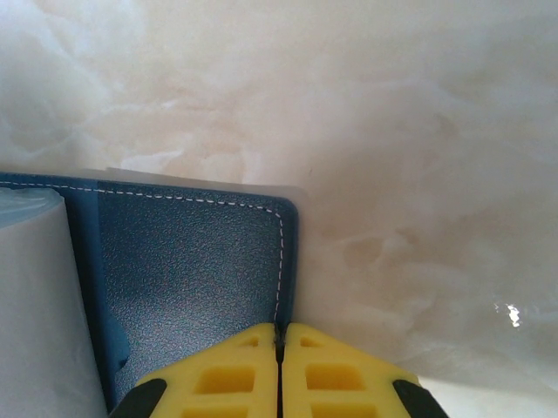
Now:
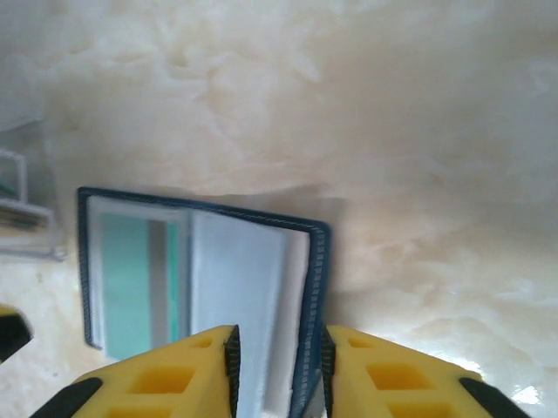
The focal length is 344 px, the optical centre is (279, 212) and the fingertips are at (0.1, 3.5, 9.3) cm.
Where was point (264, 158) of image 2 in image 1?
[143, 95]
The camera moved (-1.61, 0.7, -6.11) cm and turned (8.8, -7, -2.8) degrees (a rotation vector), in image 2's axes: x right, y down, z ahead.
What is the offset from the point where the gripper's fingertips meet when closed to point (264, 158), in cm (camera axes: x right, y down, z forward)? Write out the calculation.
Same point in image 1: (143, 95)
Lens distortion: small
Without the rotation = (143, 95) rotated by (-8.8, 7, 2.8) degrees = (198, 150)
Shift in x = 198 - 264 = -66 px
Pixels from centre = 198 - 279 = -81 px
Depth = (focal length * move right - pixels from centre * move ahead) / shift = (344 * (-1.61) - (-81) * (-6.11)) / (-66) = (-553.84 - 494.91) / (-66) = -1048.75 / (-66) = 15.9 cm
Right of the camera = (x - centre x) * depth / focal length = (264 - 279) * 15.9 / 344 = -0.7 cm
Down from the camera = (y - centre y) * depth / focal length = (158 - 212) * 15.9 / 344 = -2.5 cm
Offset = (right, down, depth) - fingertips = (-0.7, -2.5, 15.9) - (0.1, 3.5, 9.3) = (-0.8, -6.0, 6.6) cm
Between the fingers? no
